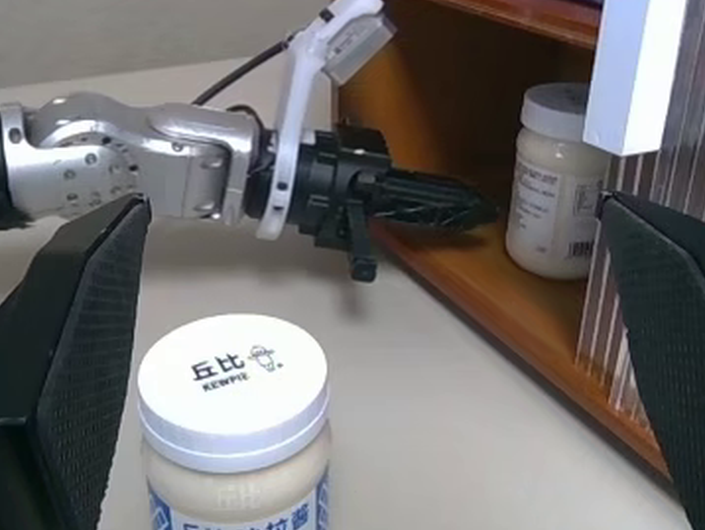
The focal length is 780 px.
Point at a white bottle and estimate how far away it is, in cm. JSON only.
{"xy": [562, 174], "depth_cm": 34.1}
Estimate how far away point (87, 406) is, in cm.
8.0
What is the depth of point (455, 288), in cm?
36.7
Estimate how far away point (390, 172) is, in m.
0.378
